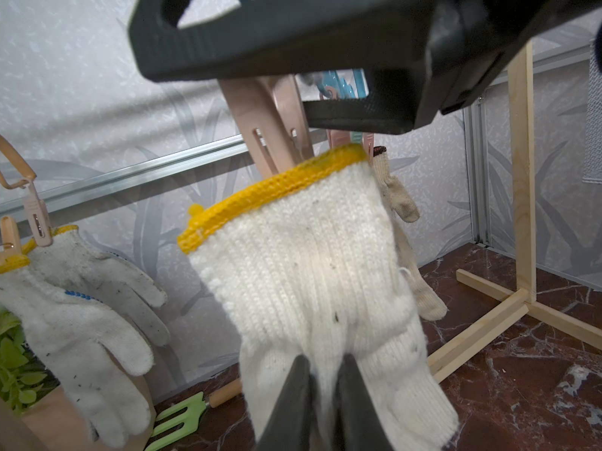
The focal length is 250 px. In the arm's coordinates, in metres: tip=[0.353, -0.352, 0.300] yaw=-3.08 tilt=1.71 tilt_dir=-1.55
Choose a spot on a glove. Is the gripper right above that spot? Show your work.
Glove: at (308, 273)
Spot straight below the gripper: (325, 367)
Gap right in the picture ≈ 0.003 m
Gap up in the picture ≈ 0.009 m
Picture right, in the arm's axes = (cos(yaw), sin(yaw)) = (cos(-3.08), sin(-3.08)) = (-0.998, -0.062)
Picture up, in the arm's axes = (-sin(yaw), cos(yaw)) = (0.062, -0.998)
Move = gap right · picture right + gap up · picture up = 0.003 · (-0.998, -0.062) + 0.009 · (0.062, -0.998) = (-0.002, -0.009) m
Target = tip + move = (0.353, -0.352) + (-0.002, -0.009) = (0.351, -0.361) m
Length of the move = √((-0.002)² + (-0.009)²) = 0.009 m
Lined up (within 0.02 m)? 0.009 < 0.02, so yes
